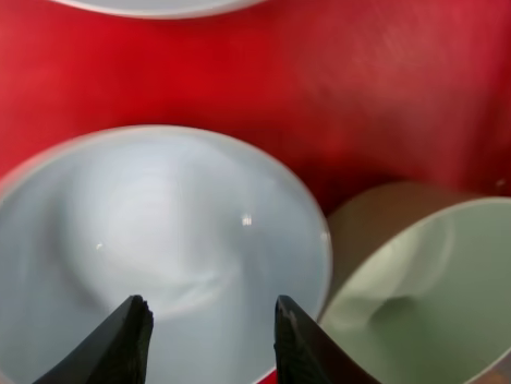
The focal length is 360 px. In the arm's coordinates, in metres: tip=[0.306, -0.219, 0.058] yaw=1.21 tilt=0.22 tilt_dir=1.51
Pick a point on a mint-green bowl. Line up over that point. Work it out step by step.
Mint-green bowl: at (453, 286)
Where the gripper would land: (181, 212)
Gap right in the image ~ 0.146 m
Gap up in the image ~ -0.053 m
Image right, in the arm's axes = (cos(yaw), sin(yaw)) = (cos(1.21), sin(1.21)) = (0.353, 0.936)
Image up, in the arm's axes = (-sin(yaw), cos(yaw)) = (-0.936, 0.353)
Move = gap right * image right + gap up * image up = 0.146 * (0.353, 0.936) + (-0.053) * (-0.936, 0.353) = (0.101, 0.118) m
Goal = tip + move = (0.306, -0.219) + (0.101, 0.118) = (0.407, -0.101) m
Length of the move = sqrt(0.101**2 + 0.118**2) = 0.155 m
Lined up before the move (within 0.02 m)? 0.155 >= 0.02, so no
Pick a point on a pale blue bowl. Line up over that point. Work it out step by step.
Pale blue bowl: at (136, 242)
Where the gripper would land: (181, 212)
Gap right in the image ~ -0.020 m
Gap up in the image ~ -0.013 m
Image right, in the arm's axes = (cos(yaw), sin(yaw)) = (cos(1.21), sin(1.21)) = (0.353, 0.936)
Image up, in the arm's axes = (-sin(yaw), cos(yaw)) = (-0.936, 0.353)
Move = gap right * image right + gap up * image up = -0.020 * (0.353, 0.936) + (-0.013) * (-0.936, 0.353) = (0.005, -0.023) m
Goal = tip + move = (0.306, -0.219) + (0.005, -0.023) = (0.311, -0.242) m
Length of the move = sqrt(0.005**2 + (-0.023)**2) = 0.024 m
Lined up before the move (within 0.02 m)? 0.024 >= 0.02, so no
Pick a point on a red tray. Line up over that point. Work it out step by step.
Red tray: at (355, 90)
Where the gripper would land: (181, 212)
Gap right in the image ~ 0.075 m
Gap up in the image ~ 0.050 m
Image right, in the arm's axes = (cos(yaw), sin(yaw)) = (cos(1.21), sin(1.21)) = (0.353, 0.936)
Image up, in the arm's axes = (-sin(yaw), cos(yaw)) = (-0.936, 0.353)
Move = gap right * image right + gap up * image up = 0.075 * (0.353, 0.936) + 0.050 * (-0.936, 0.353) = (-0.020, 0.088) m
Goal = tip + move = (0.306, -0.219) + (-0.020, 0.088) = (0.286, -0.131) m
Length of the move = sqrt((-0.020)**2 + 0.088**2) = 0.090 m
Lined up before the move (within 0.02 m)? 0.090 >= 0.02, so no
